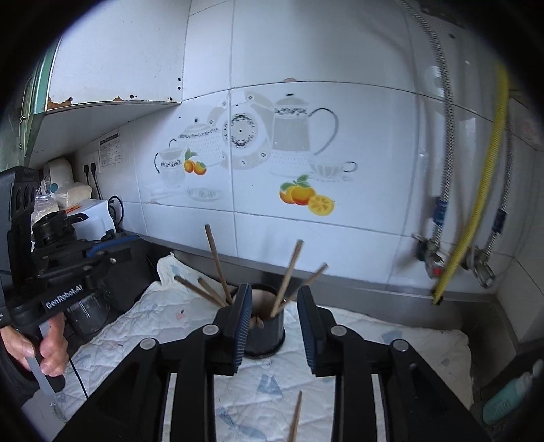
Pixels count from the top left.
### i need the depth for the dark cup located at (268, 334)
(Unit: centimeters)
32.7 centimeters

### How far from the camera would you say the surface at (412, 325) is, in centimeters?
34.8 centimeters

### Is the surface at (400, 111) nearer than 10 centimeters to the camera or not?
no

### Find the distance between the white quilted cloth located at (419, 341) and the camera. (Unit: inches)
12.3 inches

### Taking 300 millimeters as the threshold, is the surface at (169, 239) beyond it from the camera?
yes

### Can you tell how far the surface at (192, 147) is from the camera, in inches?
15.5 inches

